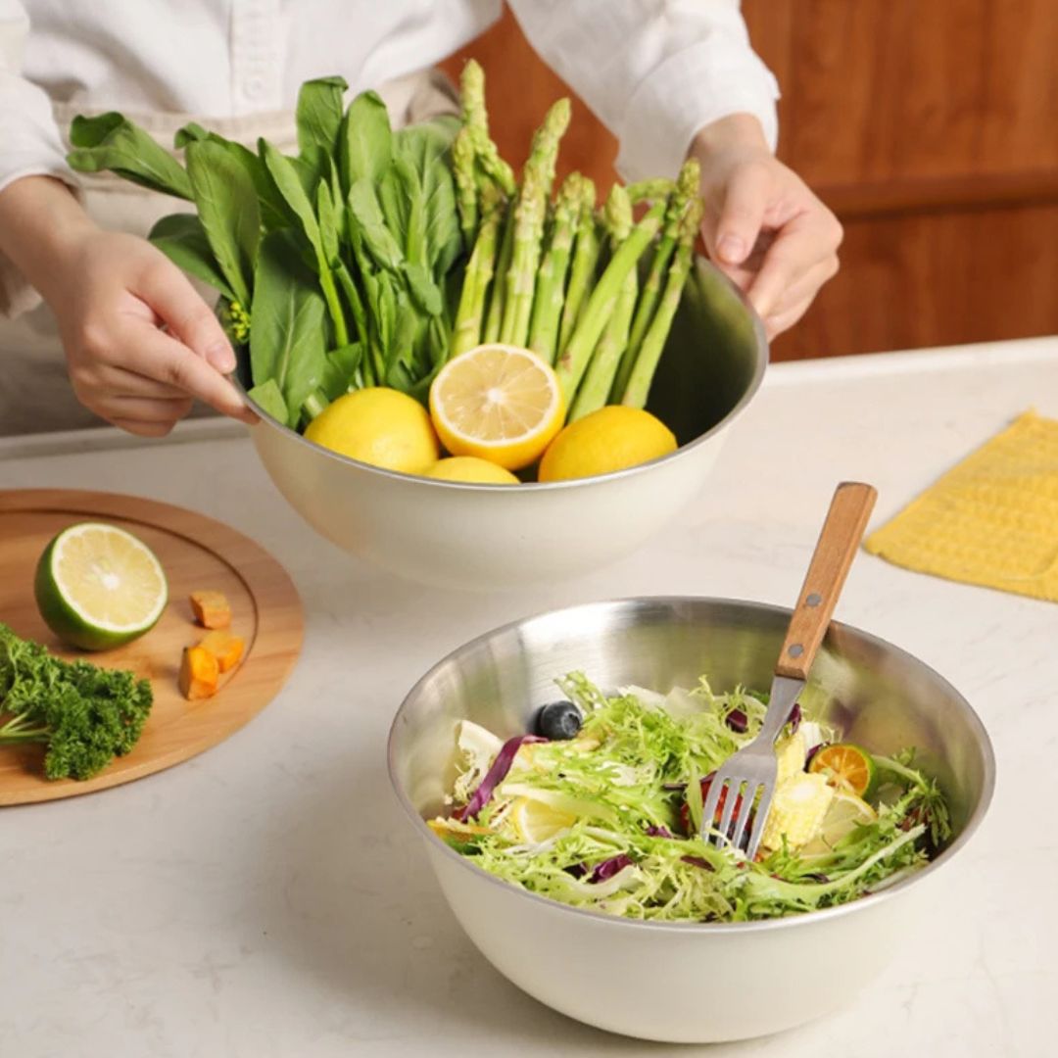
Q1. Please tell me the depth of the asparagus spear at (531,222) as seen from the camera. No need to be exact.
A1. Roughly 131cm.

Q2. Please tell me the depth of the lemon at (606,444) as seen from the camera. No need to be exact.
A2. Roughly 120cm.

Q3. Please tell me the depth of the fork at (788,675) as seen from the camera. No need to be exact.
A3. Roughly 106cm.

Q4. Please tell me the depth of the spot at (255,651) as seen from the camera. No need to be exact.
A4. Roughly 123cm.

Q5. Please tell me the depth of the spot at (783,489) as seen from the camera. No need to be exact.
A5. Roughly 139cm.

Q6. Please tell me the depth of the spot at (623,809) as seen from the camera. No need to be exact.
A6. Roughly 102cm.

